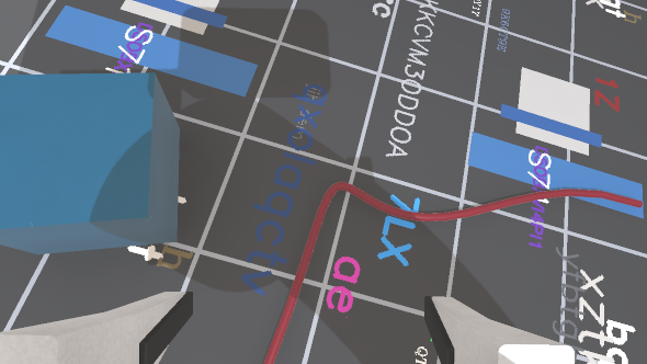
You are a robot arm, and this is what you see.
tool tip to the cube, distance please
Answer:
About 8.1 cm.
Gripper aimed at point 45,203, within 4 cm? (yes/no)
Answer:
No.
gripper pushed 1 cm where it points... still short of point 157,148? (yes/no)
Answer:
Yes.
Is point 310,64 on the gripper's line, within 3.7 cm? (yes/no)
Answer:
No.
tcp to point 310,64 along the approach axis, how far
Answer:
About 10.2 cm.
